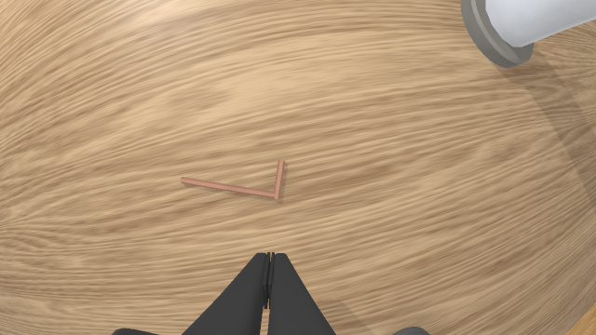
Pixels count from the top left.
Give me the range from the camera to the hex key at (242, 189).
About 17.9 cm.
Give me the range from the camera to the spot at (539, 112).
About 19.8 cm.
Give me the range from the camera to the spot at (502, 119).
About 19.5 cm.
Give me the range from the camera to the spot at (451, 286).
About 19.9 cm.
